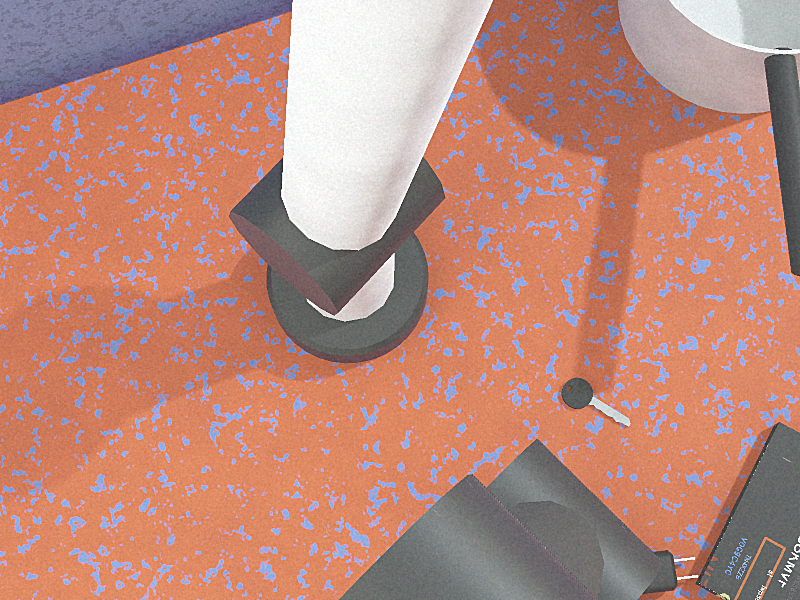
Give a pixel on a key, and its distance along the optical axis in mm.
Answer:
[586,398], 969 mm

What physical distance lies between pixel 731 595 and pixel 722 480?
8.5 centimetres

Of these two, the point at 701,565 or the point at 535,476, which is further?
the point at 701,565

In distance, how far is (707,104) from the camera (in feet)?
3.364

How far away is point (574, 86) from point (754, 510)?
359 mm

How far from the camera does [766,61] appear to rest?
36.47 inches

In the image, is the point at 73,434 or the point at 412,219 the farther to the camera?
the point at 73,434

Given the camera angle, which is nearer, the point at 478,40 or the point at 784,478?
the point at 784,478

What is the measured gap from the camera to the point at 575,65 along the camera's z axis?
1.041 m

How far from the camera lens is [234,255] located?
1.000 meters

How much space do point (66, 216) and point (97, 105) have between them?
9.5cm

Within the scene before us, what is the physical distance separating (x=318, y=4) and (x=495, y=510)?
0.624ft

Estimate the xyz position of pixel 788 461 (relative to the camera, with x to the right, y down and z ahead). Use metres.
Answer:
(0.285, 0.118, 0.946)

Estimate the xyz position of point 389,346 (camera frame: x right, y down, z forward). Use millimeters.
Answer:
(-8, 35, 959)

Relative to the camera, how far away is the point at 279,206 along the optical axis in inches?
30.09

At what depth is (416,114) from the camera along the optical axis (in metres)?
0.517

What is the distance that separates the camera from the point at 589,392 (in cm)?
97.0

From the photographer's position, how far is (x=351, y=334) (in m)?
0.949
